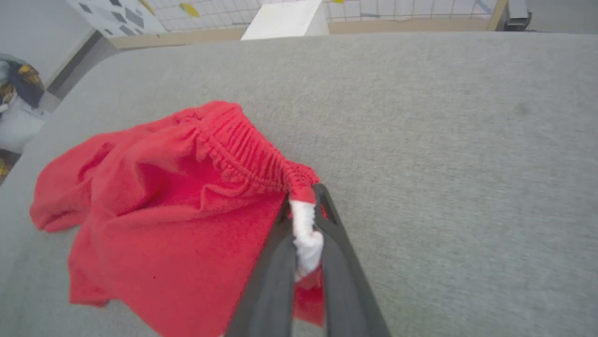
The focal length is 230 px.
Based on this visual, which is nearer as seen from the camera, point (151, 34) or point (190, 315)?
point (190, 315)

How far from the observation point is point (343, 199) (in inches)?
6.38

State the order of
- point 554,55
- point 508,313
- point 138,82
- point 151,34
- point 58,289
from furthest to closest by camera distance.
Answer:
point 151,34, point 138,82, point 58,289, point 554,55, point 508,313

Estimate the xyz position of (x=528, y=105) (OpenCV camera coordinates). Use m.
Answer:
(0.163, -0.044, 0.158)

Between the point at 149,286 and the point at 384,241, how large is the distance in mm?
144

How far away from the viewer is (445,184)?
0.485 feet

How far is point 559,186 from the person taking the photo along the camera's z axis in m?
0.13

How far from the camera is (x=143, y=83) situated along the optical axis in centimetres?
32.8

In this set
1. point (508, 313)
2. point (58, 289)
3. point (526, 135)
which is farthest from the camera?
point (58, 289)

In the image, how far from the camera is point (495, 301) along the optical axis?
0.377 feet

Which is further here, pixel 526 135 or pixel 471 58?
pixel 471 58

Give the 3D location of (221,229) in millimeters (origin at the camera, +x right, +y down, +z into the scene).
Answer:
(-45, 36, 135)

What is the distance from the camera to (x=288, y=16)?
68.6 cm

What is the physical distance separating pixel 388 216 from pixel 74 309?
0.914ft

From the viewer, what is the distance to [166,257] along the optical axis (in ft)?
0.44

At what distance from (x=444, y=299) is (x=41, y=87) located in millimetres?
1668

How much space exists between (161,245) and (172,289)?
0.03m

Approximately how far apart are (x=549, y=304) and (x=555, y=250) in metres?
0.03

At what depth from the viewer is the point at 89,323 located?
0.602 ft

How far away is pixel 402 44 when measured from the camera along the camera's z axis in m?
0.22

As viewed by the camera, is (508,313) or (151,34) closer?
(508,313)

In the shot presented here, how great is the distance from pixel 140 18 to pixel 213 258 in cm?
132.5

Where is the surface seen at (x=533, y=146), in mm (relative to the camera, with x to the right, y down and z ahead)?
(151, -14, 144)
